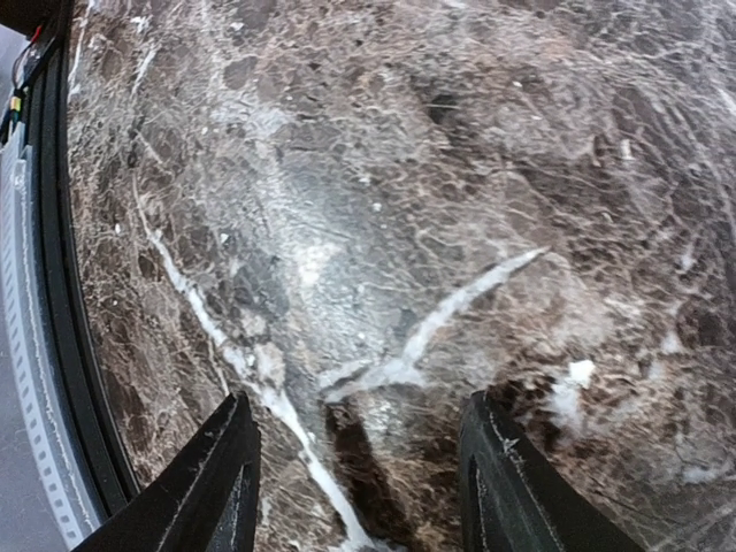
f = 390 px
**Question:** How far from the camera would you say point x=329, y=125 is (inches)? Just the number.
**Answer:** 4.6

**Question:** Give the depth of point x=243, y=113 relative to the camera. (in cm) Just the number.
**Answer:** 13.2

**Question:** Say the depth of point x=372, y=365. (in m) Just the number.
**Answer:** 0.104

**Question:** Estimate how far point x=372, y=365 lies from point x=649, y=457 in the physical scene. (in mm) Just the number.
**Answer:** 79

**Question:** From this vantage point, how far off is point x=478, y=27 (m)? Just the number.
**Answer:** 0.100

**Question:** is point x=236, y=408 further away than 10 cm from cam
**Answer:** no

